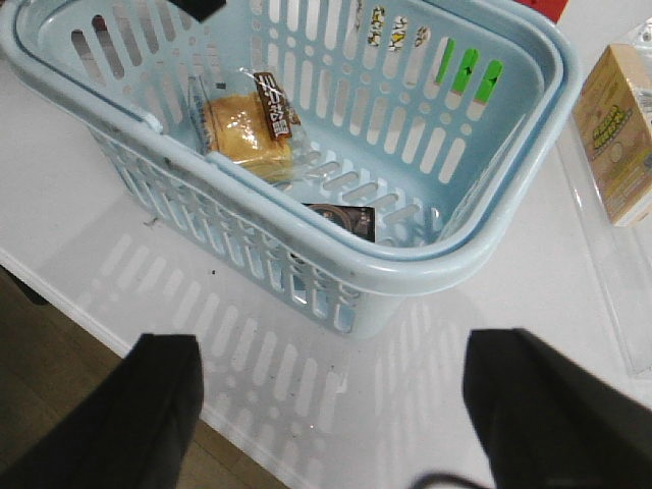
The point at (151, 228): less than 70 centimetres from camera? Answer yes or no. yes
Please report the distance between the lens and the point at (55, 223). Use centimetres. About 43.3 centimetres from the camera.
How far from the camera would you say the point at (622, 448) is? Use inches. The camera is 2.7 inches from the point at (622, 448).
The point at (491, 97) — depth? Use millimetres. It's about 364 millimetres away.
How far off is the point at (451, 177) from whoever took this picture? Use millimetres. 434 millimetres or so.
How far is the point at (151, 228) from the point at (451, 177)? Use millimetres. I'd say 264 millimetres.
